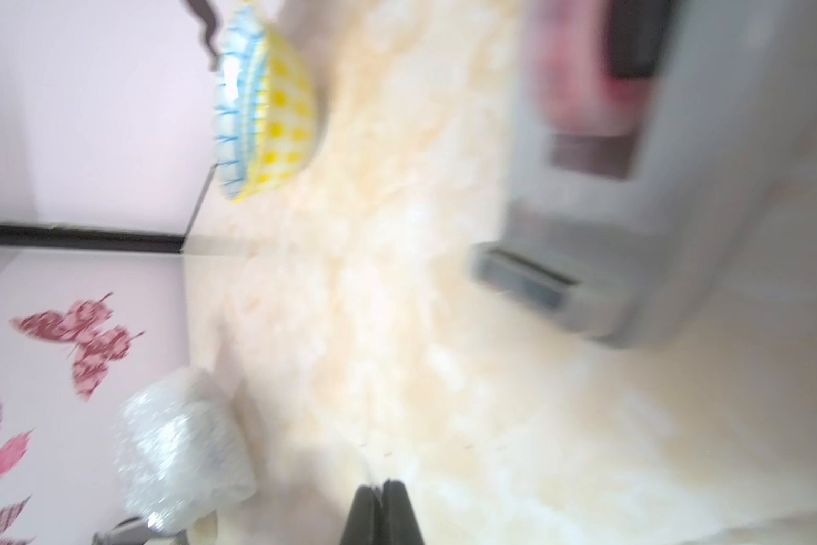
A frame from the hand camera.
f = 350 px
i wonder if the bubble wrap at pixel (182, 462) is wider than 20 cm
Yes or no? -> No
